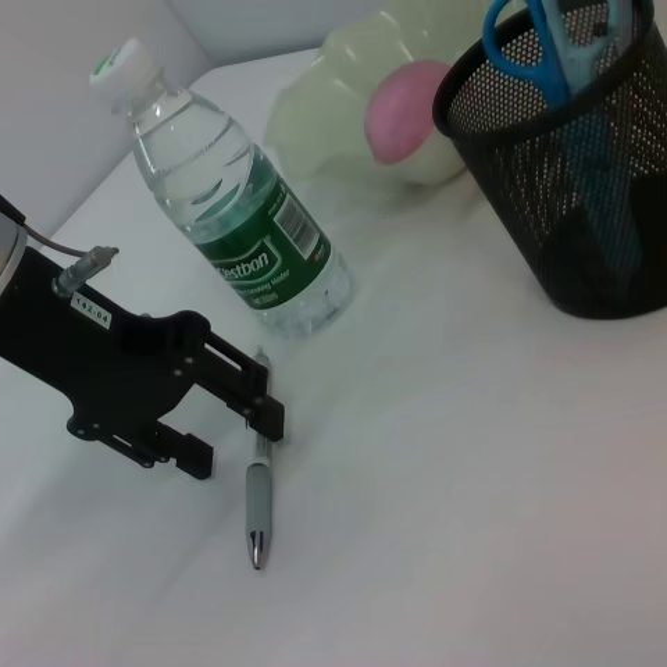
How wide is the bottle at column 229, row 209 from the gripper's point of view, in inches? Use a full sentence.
The span of the bottle at column 229, row 209 from edge to edge is 2.3 inches.

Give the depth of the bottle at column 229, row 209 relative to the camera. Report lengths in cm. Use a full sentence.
In this image, the depth of the bottle at column 229, row 209 is roughly 42.0 centimetres.

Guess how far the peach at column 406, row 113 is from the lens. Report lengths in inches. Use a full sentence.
Looking through the camera, the peach at column 406, row 113 is about 18.1 inches away.

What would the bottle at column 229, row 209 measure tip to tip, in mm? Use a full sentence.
In the real world, the longest dimension of the bottle at column 229, row 209 is about 179 millimetres.

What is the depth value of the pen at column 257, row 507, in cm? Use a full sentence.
The pen at column 257, row 507 is at a depth of 38.9 centimetres.

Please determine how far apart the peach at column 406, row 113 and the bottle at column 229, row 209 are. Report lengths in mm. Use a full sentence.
As the crow flies, the peach at column 406, row 113 to the bottle at column 229, row 209 is 119 millimetres.

